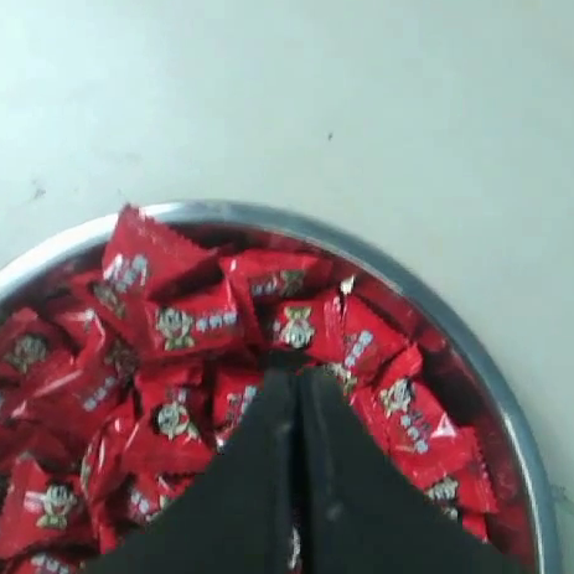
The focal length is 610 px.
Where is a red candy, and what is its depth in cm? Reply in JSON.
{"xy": [44, 515], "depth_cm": 20.5}
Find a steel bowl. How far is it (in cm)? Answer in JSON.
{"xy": [475, 393], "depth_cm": 21.2}
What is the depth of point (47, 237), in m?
0.254
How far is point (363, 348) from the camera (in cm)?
22.8
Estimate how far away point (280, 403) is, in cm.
9.9
